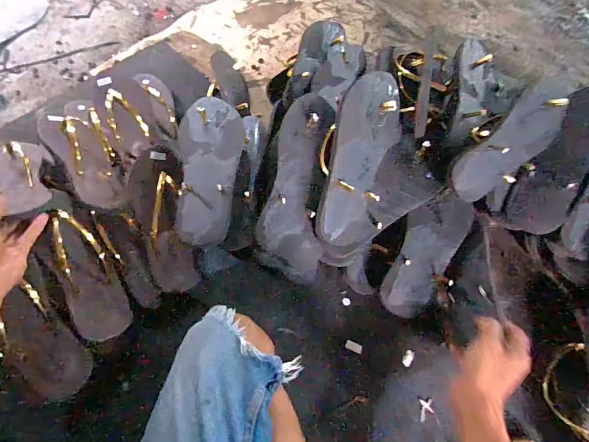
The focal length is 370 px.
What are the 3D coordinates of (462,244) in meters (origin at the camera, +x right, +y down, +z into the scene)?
(0.246, 0.033, 0.560)

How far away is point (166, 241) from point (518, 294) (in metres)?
0.607

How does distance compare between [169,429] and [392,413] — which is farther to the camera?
[392,413]

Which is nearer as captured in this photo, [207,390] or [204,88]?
[207,390]

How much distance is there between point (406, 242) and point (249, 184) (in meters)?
0.259

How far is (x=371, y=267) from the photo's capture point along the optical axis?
1.972ft

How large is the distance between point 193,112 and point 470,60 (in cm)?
46.8

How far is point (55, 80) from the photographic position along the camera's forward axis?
0.773 meters

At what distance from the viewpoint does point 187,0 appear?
2.925ft

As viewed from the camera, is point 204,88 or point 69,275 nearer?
point 69,275

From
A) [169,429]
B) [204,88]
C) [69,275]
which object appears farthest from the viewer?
[204,88]

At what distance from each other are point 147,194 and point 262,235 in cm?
20.3

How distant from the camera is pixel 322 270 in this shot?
1.994 ft

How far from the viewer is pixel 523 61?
881 mm

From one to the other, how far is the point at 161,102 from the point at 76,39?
350mm

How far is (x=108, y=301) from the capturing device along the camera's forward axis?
54.7 cm

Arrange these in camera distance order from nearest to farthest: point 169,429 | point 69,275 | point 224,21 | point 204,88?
1. point 169,429
2. point 69,275
3. point 204,88
4. point 224,21

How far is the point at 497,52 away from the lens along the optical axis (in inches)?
35.75

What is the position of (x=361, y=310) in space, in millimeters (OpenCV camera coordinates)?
(104, 142, 600)

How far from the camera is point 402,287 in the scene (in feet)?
1.926

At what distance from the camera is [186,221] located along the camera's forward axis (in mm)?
593

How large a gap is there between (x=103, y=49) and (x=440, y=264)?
33.42 inches

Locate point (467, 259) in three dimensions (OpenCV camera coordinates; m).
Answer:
(0.248, 0.054, 0.550)
